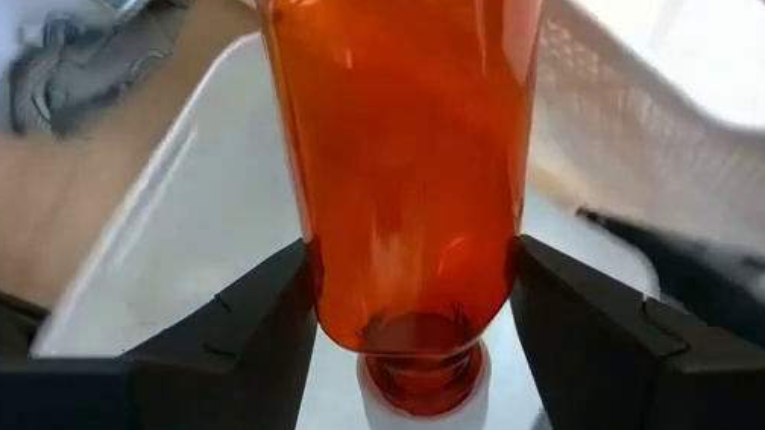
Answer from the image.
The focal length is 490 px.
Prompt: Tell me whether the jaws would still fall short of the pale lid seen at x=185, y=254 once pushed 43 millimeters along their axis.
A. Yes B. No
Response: A

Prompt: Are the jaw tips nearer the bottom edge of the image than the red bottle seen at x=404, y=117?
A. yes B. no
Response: A

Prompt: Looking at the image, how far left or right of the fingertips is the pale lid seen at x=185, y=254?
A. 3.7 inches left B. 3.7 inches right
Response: A

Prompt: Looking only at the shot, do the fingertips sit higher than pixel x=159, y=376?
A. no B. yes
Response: B

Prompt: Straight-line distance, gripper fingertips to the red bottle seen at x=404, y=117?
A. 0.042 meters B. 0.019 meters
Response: A

